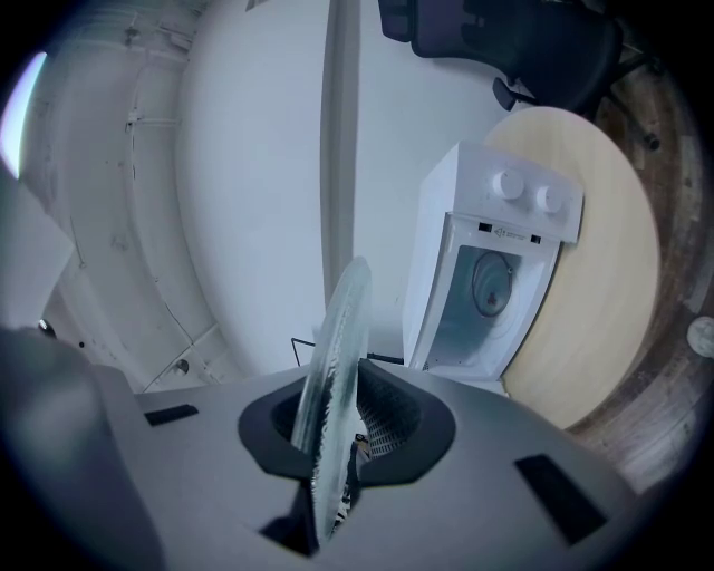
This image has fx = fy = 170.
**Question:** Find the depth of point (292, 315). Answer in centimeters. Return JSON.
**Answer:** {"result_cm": 126.3}

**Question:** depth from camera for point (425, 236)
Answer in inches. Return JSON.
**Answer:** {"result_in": 13.1}

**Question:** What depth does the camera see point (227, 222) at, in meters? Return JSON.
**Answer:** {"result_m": 1.025}

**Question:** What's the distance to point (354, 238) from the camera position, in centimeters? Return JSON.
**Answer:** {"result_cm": 100.3}

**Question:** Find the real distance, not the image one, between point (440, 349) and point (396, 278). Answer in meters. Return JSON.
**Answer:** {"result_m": 0.679}

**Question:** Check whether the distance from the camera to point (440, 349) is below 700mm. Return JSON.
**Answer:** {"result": true}

